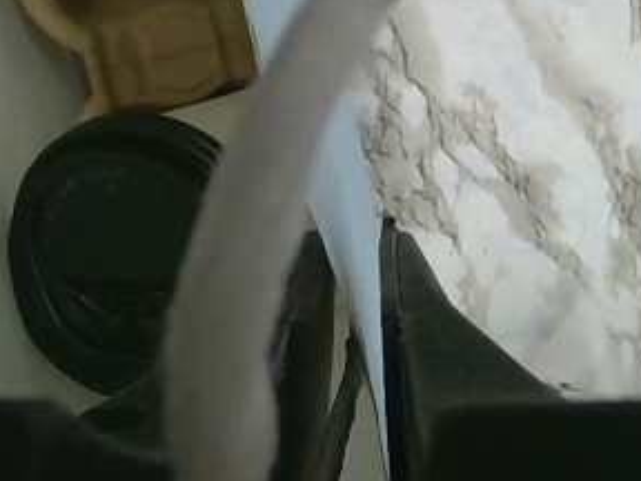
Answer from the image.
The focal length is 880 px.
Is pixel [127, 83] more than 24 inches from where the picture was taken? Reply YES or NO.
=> NO
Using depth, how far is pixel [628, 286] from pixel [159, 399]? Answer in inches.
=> 17.1 inches
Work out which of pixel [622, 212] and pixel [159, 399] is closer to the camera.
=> pixel [159, 399]
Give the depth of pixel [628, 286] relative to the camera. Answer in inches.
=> 18.8 inches
